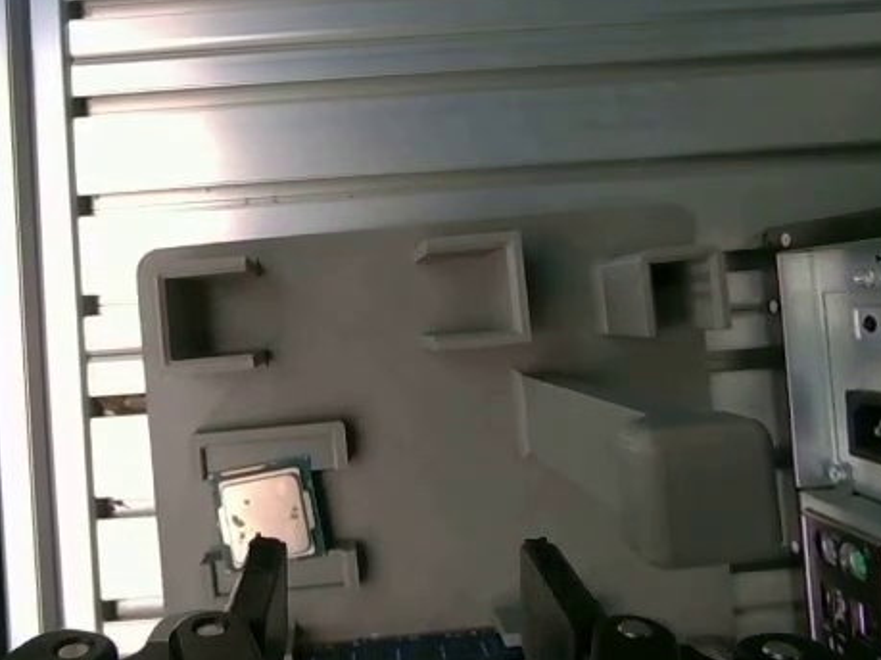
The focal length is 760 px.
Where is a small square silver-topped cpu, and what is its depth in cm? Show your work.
Pixel: (269, 503)
Endpoints: (219, 523), (314, 509)
Size in the image = sqrt((314 - 219)**2 + (523 - 509)**2) = 96 px
True size ~ 3.5 cm
Depth = focal length * true size / size in the image = 760 * 3.5 / 96 = 27.7 cm
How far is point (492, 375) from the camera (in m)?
0.291
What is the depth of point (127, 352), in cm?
29.7
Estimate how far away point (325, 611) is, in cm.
28.7
